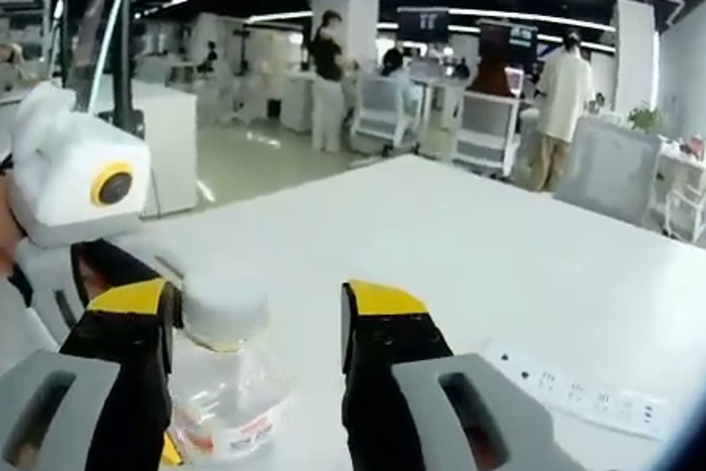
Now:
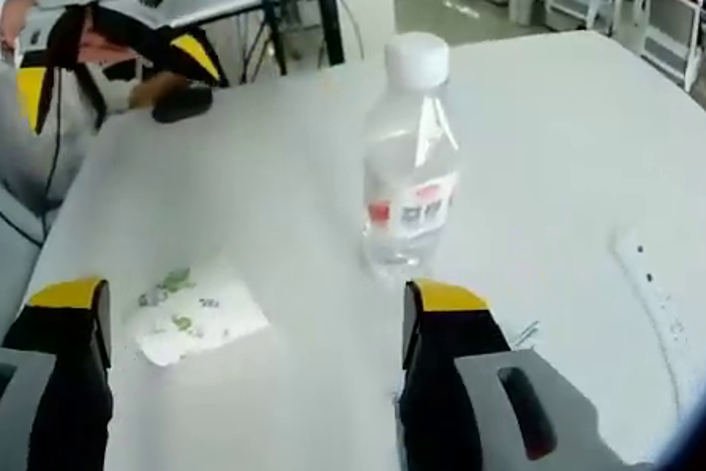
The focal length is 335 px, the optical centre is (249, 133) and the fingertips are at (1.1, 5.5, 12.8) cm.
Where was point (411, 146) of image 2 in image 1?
[231, 396]
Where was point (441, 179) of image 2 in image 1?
[268, 411]
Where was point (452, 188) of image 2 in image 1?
[283, 410]
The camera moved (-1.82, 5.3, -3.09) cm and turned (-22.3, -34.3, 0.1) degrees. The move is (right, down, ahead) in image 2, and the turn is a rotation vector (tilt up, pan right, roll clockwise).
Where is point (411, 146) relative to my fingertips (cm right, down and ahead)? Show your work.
In image 1: (231, 396)
Lens distortion: too large to triangulate
Depth by eye ≈ 15.2 cm
Right of the camera ≈ 8.0 cm
Down from the camera ≈ 0.6 cm
Offset = (right, down, depth) - fingertips = (8.0, 0.6, 15.2) - (1.1, 5.5, 12.8) = (6.9, -4.9, 2.4) cm
Between the fingers? no
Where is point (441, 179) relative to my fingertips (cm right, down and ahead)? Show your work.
In image 1: (268, 411)
Lens distortion: too large to triangulate
Depth by eye ≈ 15.3 cm
Right of the camera ≈ 10.0 cm
Down from the camera ≈ 2.4 cm
Offset = (right, down, depth) - fingertips = (10.0, 2.4, 15.3) - (1.1, 5.5, 12.8) = (8.9, -3.1, 2.5) cm
Between the fingers? no
